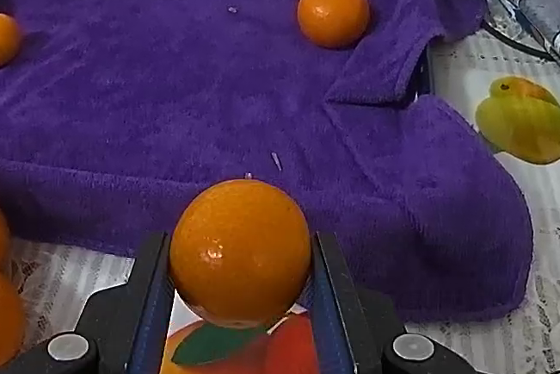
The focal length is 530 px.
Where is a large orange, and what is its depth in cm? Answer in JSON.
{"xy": [241, 242], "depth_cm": 10.2}
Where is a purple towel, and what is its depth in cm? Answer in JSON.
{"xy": [165, 71], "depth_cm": 28.8}
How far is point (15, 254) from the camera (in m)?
0.21
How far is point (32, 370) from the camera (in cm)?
6.9
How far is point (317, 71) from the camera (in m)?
0.27
